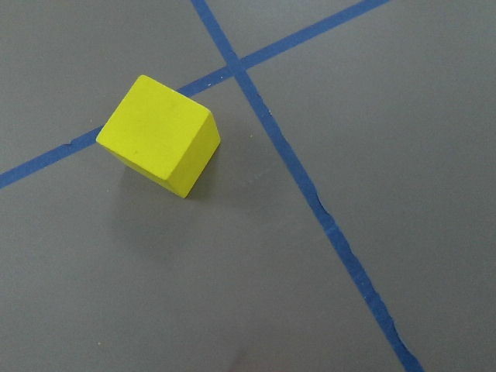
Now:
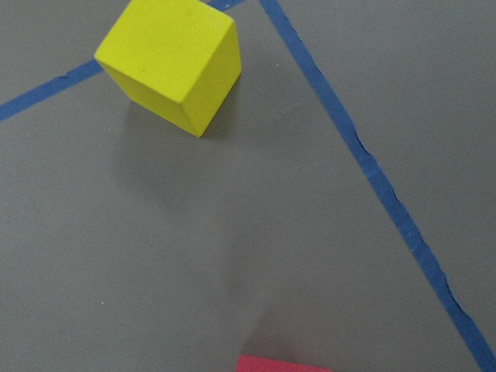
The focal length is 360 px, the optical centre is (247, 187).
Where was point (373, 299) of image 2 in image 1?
[331, 340]
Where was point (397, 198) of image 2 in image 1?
[351, 251]
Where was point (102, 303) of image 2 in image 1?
[98, 344]
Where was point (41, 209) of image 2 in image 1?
[47, 260]
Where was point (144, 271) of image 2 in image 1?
[135, 315]
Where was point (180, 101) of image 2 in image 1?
[166, 178]
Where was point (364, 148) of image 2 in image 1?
[324, 208]
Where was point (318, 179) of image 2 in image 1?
[285, 235]
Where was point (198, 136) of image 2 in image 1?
[183, 197]
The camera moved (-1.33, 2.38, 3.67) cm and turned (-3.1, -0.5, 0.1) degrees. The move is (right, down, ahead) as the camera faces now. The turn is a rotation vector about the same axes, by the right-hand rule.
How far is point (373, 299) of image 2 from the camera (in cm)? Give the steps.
Same point in image 1: (331, 340)
Lens distortion: small
With the camera's turn undone = (331, 340) rotated by (3.1, 0.5, -0.1) degrees = (333, 318)
Shift in x = 333 − 373 = -40 px
Pixels from centre = 333 − 247 = 86 px
Depth = (focal length × move right − pixels from centre × move ahead) ÷ shift = (360 × (-1.33) − 86 × 3.67) ÷ (-40) = (-478.8 − 315.62) ÷ (-40) = -794.42 ÷ (-40) = 19.9 cm
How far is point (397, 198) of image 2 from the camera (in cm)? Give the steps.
Same point in image 1: (351, 251)
Lens distortion: small
With the camera's turn undone = (351, 251) rotated by (3.1, 0.5, -0.1) degrees = (354, 231)
Shift in x = 354 − 397 = -43 px
Pixels from centre = 354 − 247 = 107 px
Depth = (focal length × move right − pixels from centre × move ahead) ÷ shift = (360 × (-1.33) − 107 × 3.67) ÷ (-43) = (-478.8 − 392.69) ÷ (-43) = -871.49 ÷ (-43) = 20.3 cm
